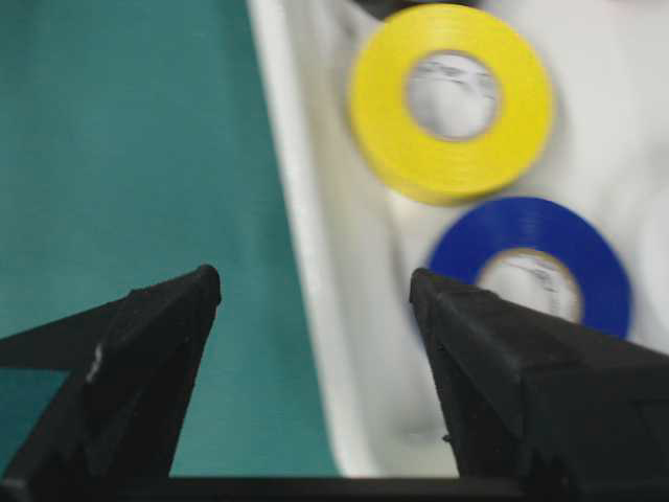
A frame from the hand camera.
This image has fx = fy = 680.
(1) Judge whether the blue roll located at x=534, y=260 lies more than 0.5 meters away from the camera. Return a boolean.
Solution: False
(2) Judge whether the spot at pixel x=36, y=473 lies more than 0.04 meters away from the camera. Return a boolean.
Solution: True
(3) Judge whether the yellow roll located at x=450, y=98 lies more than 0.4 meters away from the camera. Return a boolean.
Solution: False
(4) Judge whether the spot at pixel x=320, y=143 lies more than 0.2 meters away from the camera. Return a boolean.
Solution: True
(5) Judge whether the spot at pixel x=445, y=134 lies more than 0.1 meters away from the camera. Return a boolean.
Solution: True
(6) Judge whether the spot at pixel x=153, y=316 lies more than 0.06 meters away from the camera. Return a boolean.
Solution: True
